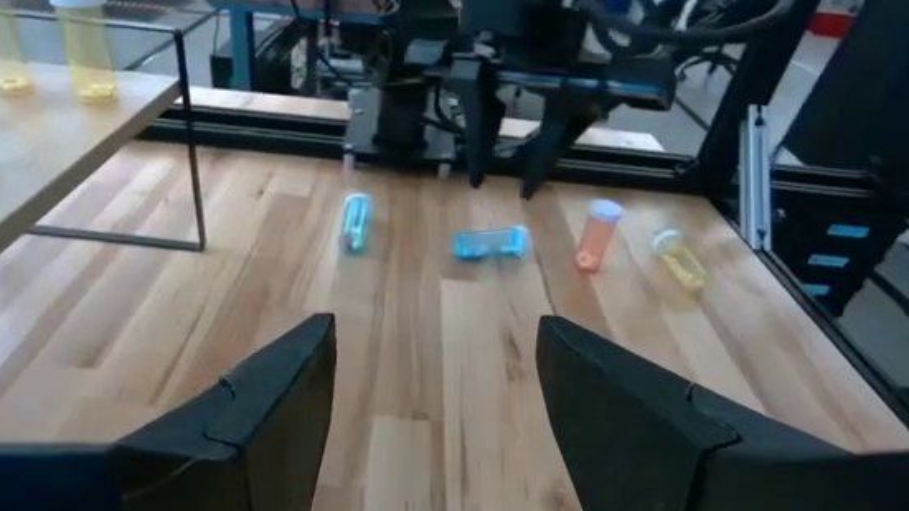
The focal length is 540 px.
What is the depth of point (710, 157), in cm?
59.1
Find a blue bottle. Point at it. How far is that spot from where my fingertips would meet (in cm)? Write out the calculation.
Where the fingertips would meet: pixel (447, 341), depth ≈ 11.0 cm
Blue bottle: pixel (490, 244), depth ≈ 47.5 cm
Forward = object depth − fingertip depth = 47.5 − 11.0 = 36.5 cm
Right of the fingertips ≈ 7.2 cm
Down from the fingertips ≈ -2.2 cm
Straight-line distance = √(forward² + right² + down²) = √(36.5² + 7.2² + (-2.2)²) = 37.3 cm
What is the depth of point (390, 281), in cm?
43.6
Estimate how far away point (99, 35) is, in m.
0.307
